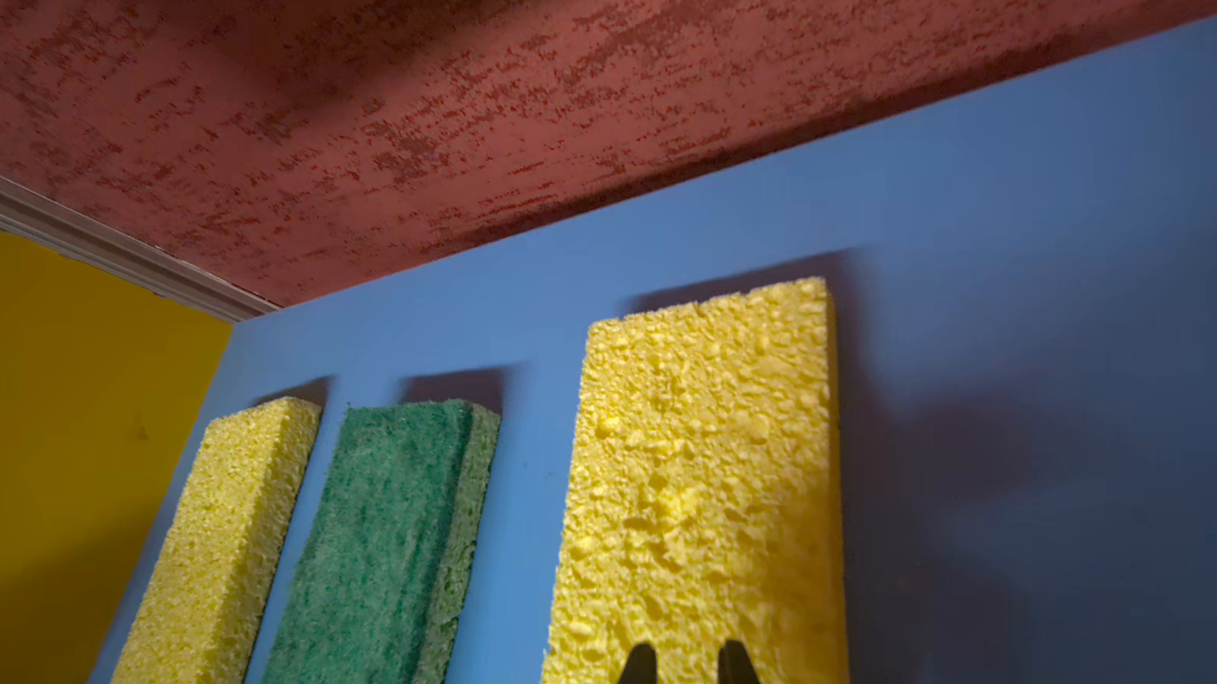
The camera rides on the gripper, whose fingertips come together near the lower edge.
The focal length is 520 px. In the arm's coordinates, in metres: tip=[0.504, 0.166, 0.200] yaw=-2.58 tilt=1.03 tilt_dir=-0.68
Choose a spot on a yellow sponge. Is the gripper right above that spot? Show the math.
Yellow sponge: at (699, 556)
Where the gripper would land: (748, 672)
Offset right in the image ≈ -0.004 m
Offset up in the image ≈ 0.023 m
Image right, in the arm's axes = (cos(yaw), sin(yaw)) = (cos(-2.58), sin(-2.58)) = (-0.846, -0.533)
Image up, in the arm's axes = (-sin(yaw), cos(yaw)) = (0.533, -0.846)
Move = offset right * image right + offset up * image up = -0.004 * (-0.846, -0.533) + 0.023 * (0.533, -0.846) = (0.016, -0.017) m
Goal = tip + move = (0.504, 0.166) + (0.016, -0.017) = (0.520, 0.149) m
Length of the move = sqrt(0.016^2 + (-0.017)^2) = 0.023 m
Lined up (within 0.02 m)? 0.023 >= 0.02, so no
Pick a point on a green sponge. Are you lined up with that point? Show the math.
Green sponge: at (366, 633)
Where the gripper would land: (748, 672)
Offset right in the image ≈ -0.119 m
Offset up in the image ≈ 0.010 m
Image right, in the arm's axes = (cos(yaw), sin(yaw)) = (cos(-2.58), sin(-2.58)) = (-0.846, -0.533)
Image up, in the arm's axes = (-sin(yaw), cos(yaw)) = (0.533, -0.846)
Move = offset right * image right + offset up * image up = -0.119 * (-0.846, -0.533) + 0.010 * (0.533, -0.846) = (0.106, 0.055) m
Goal = tip + move = (0.504, 0.166) + (0.106, 0.055) = (0.610, 0.221) m
Length of the move = sqrt(0.106^2 + 0.055^2) = 0.119 m
Lined up (within 0.02 m)? 0.119 >= 0.02, so no
